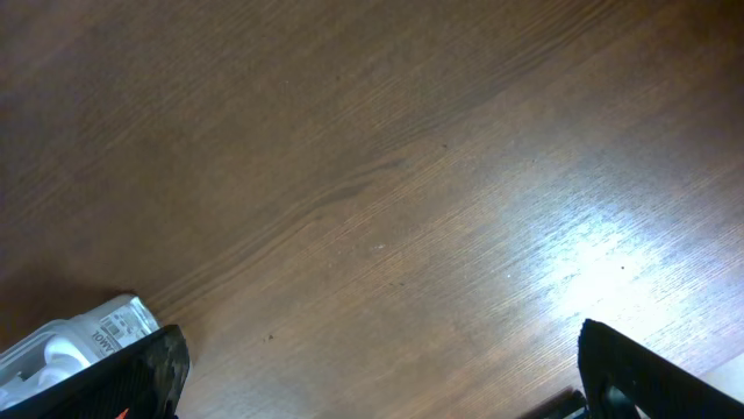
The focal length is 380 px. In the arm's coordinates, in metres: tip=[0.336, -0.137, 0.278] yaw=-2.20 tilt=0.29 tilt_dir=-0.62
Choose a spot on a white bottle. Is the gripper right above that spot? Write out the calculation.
White bottle: at (73, 342)
Spot straight below the gripper: (371, 202)
Offset right in the image ≈ -0.241 m
Offset up in the image ≈ -0.105 m
Image right, in the arm's axes = (cos(yaw), sin(yaw)) = (cos(-2.20), sin(-2.20)) = (-0.589, -0.808)
Image up, in the arm's axes = (-sin(yaw), cos(yaw)) = (0.808, -0.589)
Move = offset right × image right + offset up × image up = -0.241 × (-0.589, -0.808) + (-0.105) × (0.808, -0.589) = (0.057, 0.257) m
New position = tip + move = (0.336, -0.137) + (0.057, 0.257) = (0.393, 0.120) m
Length of the move = √(0.057² + 0.257²) = 0.263 m
Lined up (within 0.02 m)? 0.263 ≥ 0.02, so no
